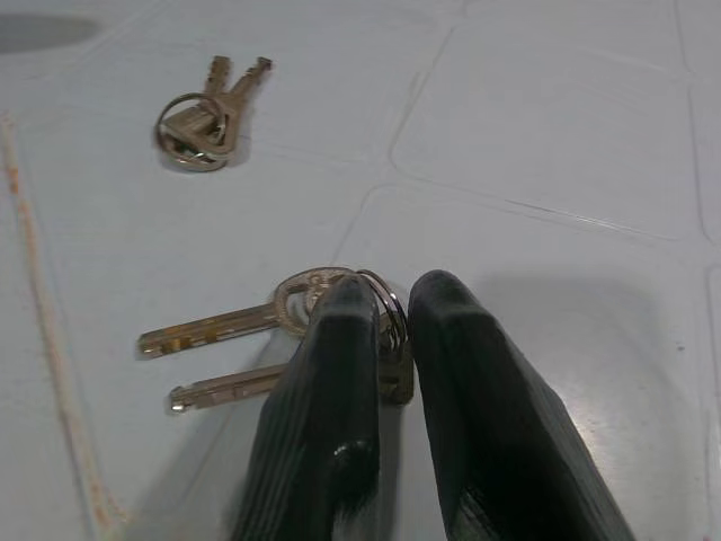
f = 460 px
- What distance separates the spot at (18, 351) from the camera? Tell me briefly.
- Relative to the camera, the spot at (18, 351) sits at a depth of 10.3 centimeters.
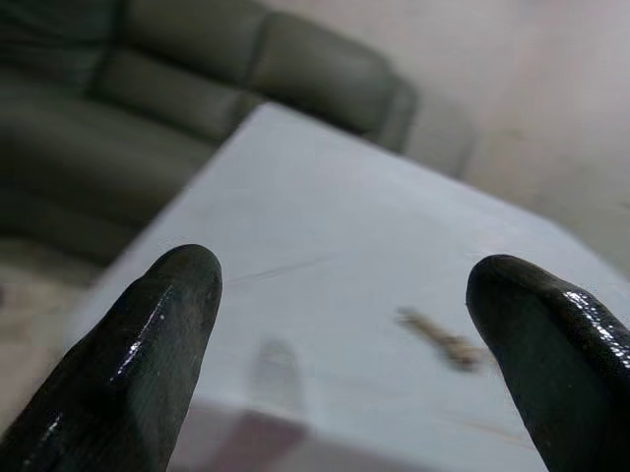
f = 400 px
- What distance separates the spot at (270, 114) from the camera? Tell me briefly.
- Relative to the camera, the spot at (270, 114) sits at a depth of 67.7 centimeters.
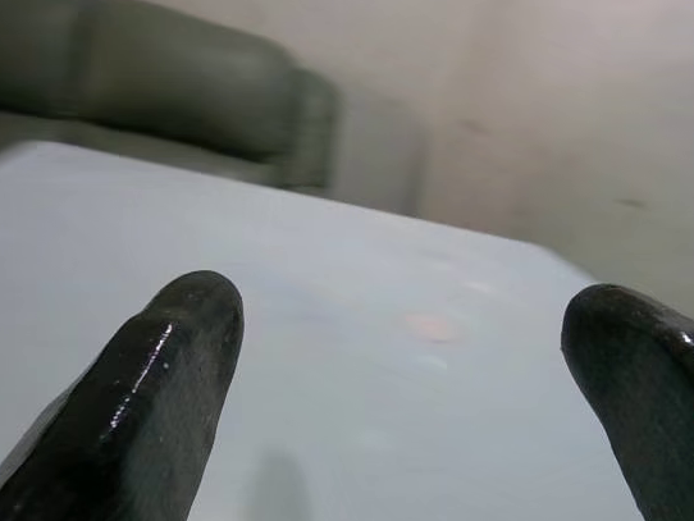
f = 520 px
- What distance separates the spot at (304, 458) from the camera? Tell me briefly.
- Relative to the camera, the spot at (304, 458) sits at a depth of 22.7 centimeters.
